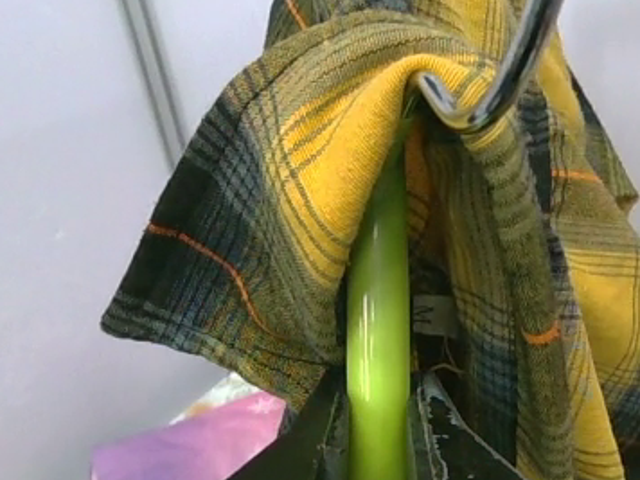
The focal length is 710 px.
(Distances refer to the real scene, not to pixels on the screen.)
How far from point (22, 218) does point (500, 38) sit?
0.76 m

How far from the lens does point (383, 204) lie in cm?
12.3

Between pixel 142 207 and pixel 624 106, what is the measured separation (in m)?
0.60

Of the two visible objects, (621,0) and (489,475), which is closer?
(489,475)

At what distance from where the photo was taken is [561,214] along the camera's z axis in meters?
0.16

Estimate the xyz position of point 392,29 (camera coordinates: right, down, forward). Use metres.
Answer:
(0.012, -0.034, 0.116)

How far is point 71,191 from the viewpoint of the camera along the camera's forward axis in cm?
86.4

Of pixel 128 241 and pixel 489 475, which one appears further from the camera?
pixel 128 241

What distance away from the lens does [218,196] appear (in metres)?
0.13

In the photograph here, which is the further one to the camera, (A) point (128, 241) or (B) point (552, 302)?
(A) point (128, 241)

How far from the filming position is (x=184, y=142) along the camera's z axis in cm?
97.1

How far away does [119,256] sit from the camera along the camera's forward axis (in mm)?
921

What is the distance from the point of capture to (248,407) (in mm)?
887

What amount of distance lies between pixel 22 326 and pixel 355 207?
0.80m

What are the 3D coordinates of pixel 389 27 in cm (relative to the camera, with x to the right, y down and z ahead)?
(1.1, -3.4, 11.7)

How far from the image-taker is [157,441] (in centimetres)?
84.8

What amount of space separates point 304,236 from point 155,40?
86.8 centimetres
